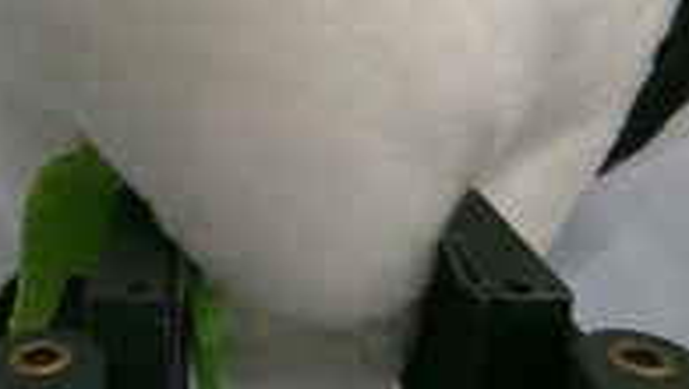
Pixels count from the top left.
**What is the depth value of the spot at (669, 160) in centimetres? Just the number.**
33.0

**At what distance from the camera does the spot at (153, 281) appear in centimetres? Just the number.**
7.6

**For this image, determine the depth of the spot at (305, 344). Give it in centimetres. Just the number.**
9.2

